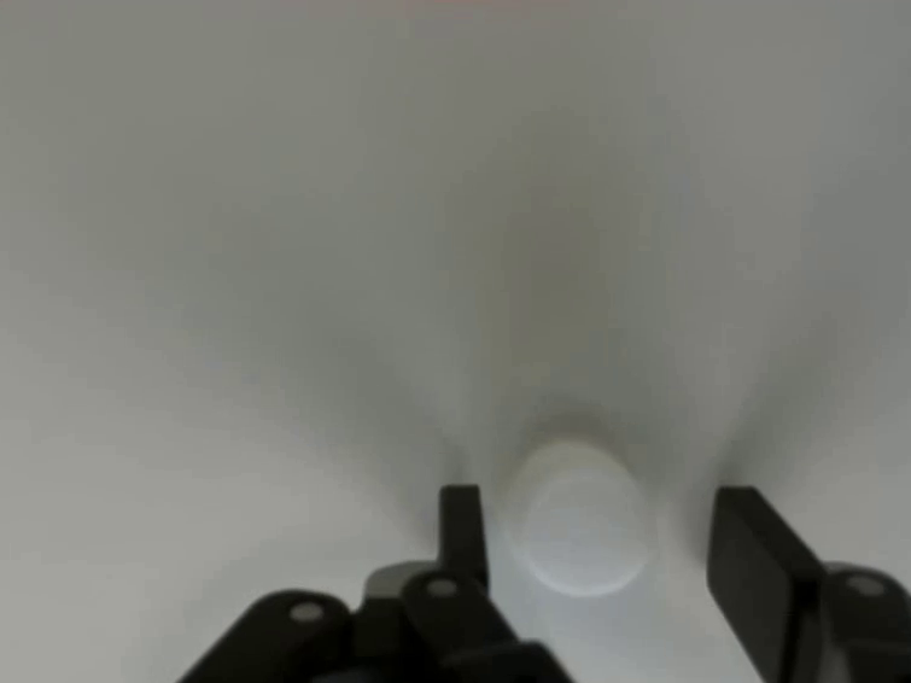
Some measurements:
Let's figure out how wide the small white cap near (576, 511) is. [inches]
approximately 1.2 inches
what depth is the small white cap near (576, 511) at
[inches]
approximately 6.3 inches
